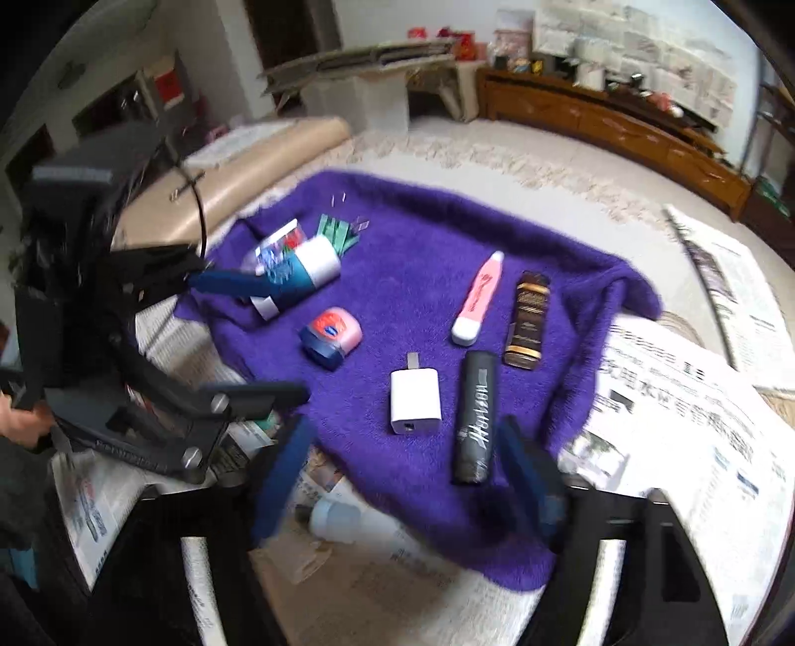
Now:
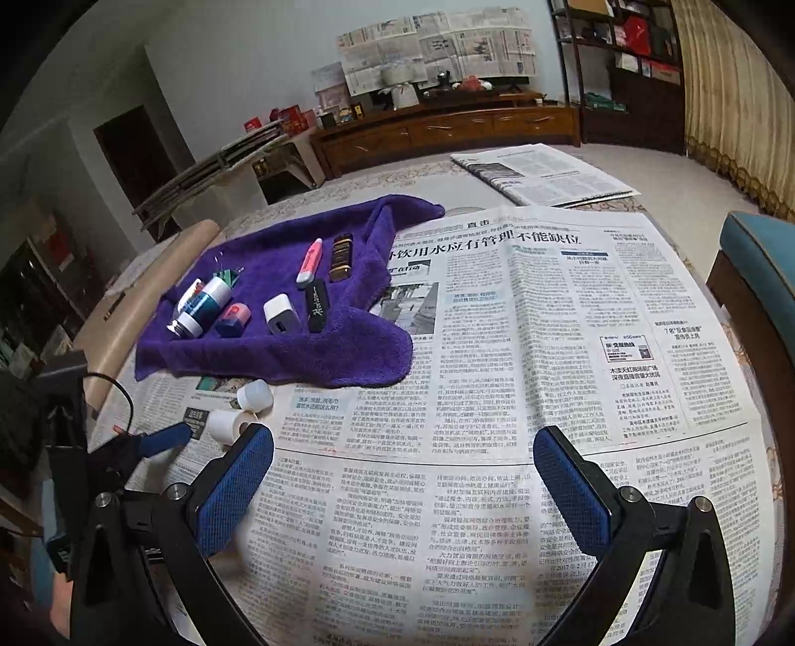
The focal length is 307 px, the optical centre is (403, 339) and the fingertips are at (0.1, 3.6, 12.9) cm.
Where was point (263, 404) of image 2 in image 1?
[345, 539]
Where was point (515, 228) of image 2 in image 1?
[723, 414]
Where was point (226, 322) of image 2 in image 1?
[321, 346]
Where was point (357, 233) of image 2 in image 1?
[559, 288]
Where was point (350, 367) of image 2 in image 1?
[488, 552]
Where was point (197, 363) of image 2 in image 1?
[256, 384]
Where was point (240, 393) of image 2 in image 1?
[320, 511]
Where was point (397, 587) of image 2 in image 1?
out of view
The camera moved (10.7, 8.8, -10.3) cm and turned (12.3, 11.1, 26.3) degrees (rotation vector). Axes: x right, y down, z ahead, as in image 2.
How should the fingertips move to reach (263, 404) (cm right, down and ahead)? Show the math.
In image 1: (345, 539)
Lens distortion: too large to triangulate
Depth: about 20.4 cm
Right of the camera: about -10.2 cm
Down from the camera: about 4.7 cm
Offset = (right, down, depth) - fingertips = (-10.2, 4.7, 20.4) - (0.1, 3.6, 12.9) = (-10.3, 1.1, 7.5) cm
Between the fingers? no
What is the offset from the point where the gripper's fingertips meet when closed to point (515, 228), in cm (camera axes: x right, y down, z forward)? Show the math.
In image 1: (723, 414)
Lens distortion: too large to triangulate
Depth: about 27.2 cm
Right of the camera: about 11.0 cm
Down from the camera: about -10.8 cm
Offset = (right, down, depth) - fingertips = (11.0, -10.8, 27.2) - (0.1, 3.6, 12.9) = (10.9, -14.4, 14.3) cm
Between the fingers? no
